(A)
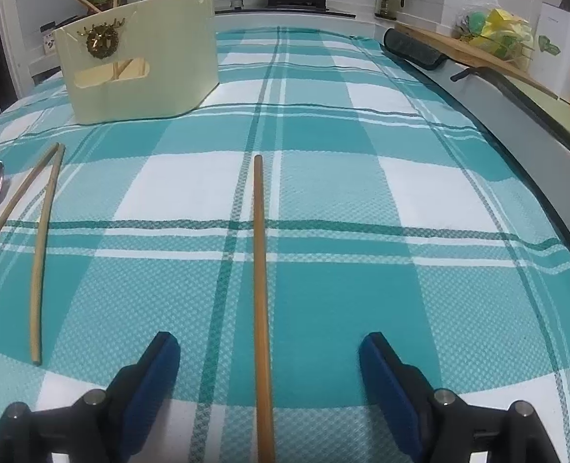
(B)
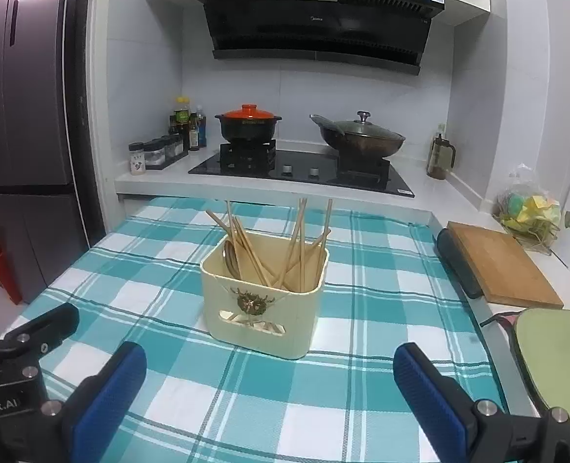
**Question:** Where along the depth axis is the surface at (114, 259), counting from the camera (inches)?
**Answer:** 23.2

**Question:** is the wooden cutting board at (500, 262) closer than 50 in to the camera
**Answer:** Yes

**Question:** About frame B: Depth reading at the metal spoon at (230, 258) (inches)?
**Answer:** 17.8

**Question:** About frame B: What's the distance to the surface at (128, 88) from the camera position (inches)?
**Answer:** 34.8

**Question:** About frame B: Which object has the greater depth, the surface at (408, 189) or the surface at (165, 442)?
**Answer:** surface at (408, 189)

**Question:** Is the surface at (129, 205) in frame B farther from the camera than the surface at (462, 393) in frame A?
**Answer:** Yes

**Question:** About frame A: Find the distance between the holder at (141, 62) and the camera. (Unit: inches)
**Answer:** 9.1

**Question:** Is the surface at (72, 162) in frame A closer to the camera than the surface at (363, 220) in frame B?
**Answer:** Yes

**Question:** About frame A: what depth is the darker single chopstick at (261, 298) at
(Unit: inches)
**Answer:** 5.2

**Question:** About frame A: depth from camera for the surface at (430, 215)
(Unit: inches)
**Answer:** 6.9

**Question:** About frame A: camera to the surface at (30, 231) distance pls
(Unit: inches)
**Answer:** 6.1

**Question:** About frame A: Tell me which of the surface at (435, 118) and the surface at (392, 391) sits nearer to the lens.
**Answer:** surface at (392, 391)

